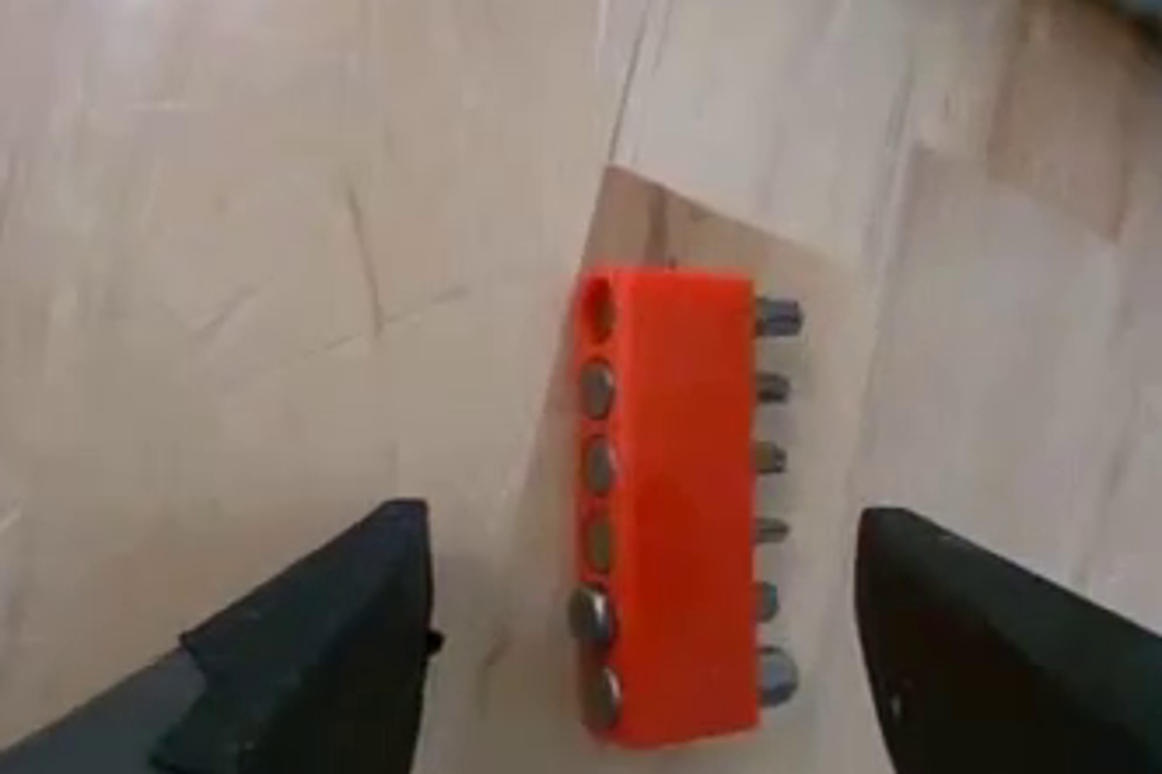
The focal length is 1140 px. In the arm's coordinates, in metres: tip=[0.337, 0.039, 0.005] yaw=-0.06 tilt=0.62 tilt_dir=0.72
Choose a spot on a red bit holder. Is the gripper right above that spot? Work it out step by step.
Red bit holder: at (673, 502)
Spot straight below the gripper: (631, 551)
Error right in the picture: about 0.005 m
Error up in the picture: about 0.005 m
Picture right, in the arm's axes = (cos(yaw), sin(yaw)) = (cos(-0.06), sin(-0.06)) = (0.998, -0.060)
Picture up, in the arm's axes = (-sin(yaw), cos(yaw)) = (0.060, 0.998)
Move = error right * picture right + error up * picture up = 0.005 * (0.998, -0.060) + 0.005 * (0.060, 0.998) = (0.005, 0.005) m
Target = tip + move = (0.337, 0.039) + (0.005, 0.005) = (0.342, 0.044) m
Length of the move = sqrt(0.005^2 + 0.005^2) = 0.007 m
Lined up (within 0.02 m)? 0.007 < 0.02, so yes
